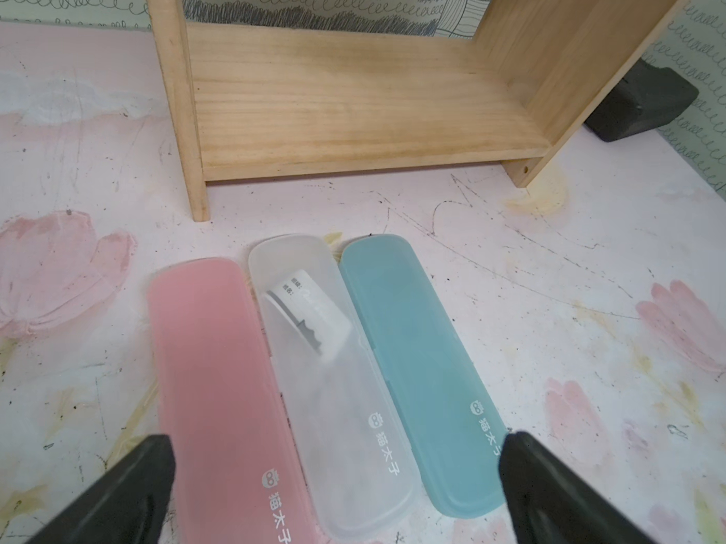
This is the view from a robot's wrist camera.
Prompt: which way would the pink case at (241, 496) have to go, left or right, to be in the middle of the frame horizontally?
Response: right

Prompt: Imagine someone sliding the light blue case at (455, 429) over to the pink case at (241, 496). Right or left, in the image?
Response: left

